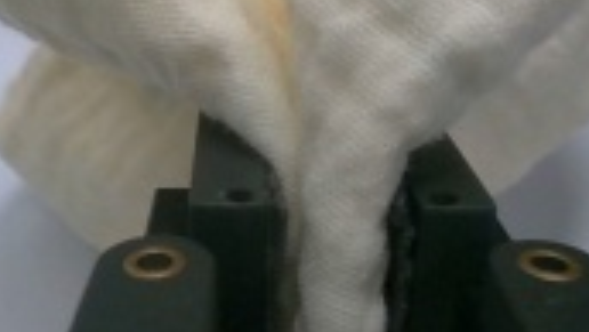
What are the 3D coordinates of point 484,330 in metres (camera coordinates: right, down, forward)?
(0.020, 0.018, 0.080)

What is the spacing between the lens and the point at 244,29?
0.097 m

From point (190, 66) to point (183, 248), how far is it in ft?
0.094

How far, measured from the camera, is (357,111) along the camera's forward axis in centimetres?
9.0

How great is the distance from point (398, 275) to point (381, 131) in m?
0.017

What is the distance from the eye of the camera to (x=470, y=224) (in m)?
0.083

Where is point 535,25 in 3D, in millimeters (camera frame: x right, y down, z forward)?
(28, -17, 89)

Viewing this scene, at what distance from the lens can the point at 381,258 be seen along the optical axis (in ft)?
0.298

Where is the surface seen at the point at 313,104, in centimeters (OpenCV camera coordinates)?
(0.2, -0.8, 9.4)

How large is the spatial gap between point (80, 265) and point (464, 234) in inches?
4.12

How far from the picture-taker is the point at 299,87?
96 millimetres

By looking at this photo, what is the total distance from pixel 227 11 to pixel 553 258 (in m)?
0.050

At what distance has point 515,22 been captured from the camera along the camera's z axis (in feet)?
0.288

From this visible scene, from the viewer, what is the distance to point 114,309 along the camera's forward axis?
6.8 centimetres

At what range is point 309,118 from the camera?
0.094 m

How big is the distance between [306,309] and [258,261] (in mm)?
11

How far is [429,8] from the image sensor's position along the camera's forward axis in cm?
8.8

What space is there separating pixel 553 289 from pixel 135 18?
60 millimetres
